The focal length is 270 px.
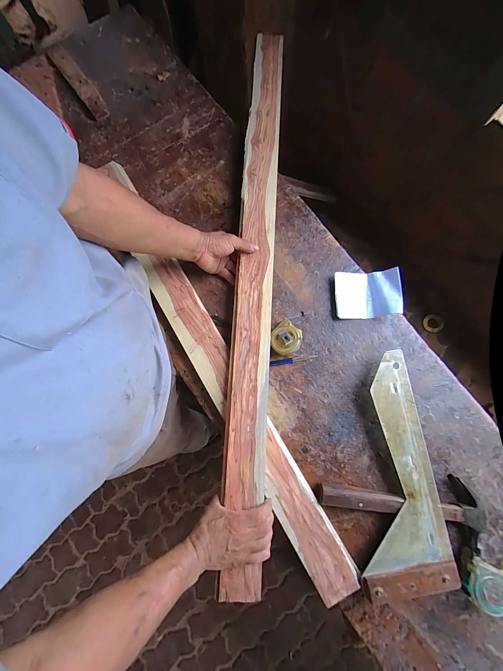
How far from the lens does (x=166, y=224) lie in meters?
0.464

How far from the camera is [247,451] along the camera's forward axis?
1.708 feet

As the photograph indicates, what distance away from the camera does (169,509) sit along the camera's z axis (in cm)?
120.4

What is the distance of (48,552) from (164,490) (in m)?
0.557

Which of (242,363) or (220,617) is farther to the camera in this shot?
(220,617)

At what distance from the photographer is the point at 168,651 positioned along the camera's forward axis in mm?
1104

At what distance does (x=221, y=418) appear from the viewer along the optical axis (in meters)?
0.576

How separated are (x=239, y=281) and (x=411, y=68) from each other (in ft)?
3.406

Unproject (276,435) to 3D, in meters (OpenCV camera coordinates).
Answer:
(0.051, 0.202, 0.551)

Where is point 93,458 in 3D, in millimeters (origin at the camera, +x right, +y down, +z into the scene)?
(-180, 139, 310)

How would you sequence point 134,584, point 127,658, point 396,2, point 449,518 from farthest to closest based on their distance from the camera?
1. point 396,2
2. point 449,518
3. point 134,584
4. point 127,658

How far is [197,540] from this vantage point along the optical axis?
1.453ft

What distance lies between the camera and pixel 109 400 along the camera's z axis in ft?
0.974

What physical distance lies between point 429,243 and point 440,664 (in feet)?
4.098

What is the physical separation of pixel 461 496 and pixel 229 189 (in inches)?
32.38

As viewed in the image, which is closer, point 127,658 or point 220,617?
point 127,658

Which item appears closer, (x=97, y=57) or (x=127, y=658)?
(x=127, y=658)

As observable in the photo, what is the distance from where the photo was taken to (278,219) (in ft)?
2.155

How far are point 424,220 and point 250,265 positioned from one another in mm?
957

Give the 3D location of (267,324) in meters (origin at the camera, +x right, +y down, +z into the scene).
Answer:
(0.034, -0.022, 0.567)

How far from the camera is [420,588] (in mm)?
482

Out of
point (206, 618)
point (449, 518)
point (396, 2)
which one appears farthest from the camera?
point (206, 618)

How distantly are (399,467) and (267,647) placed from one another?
46.21 inches
